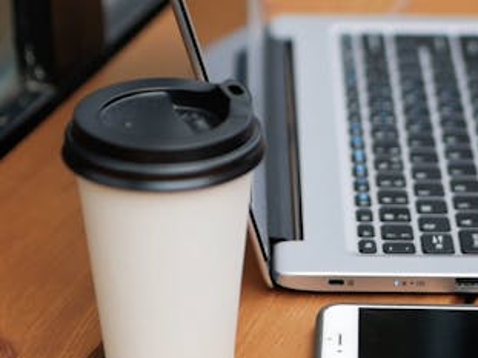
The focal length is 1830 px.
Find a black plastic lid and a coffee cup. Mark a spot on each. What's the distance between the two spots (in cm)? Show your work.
Black plastic lid: at (165, 135), depth: about 74.0 cm
Coffee cup: at (165, 226), depth: about 74.6 cm
Offset across the image: about 3.7 cm
Depth offset = 74.6 - 74.0 = 0.6 cm
Straight-line distance = sqrt(offset across the image^2 + depth offset^2) = sqrt(3.7^2 + 0.6^2) = 3.7 cm
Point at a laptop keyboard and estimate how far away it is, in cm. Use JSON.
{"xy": [449, 148], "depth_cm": 99.2}
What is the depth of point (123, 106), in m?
0.76
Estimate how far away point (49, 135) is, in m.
1.01
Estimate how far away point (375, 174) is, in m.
0.96
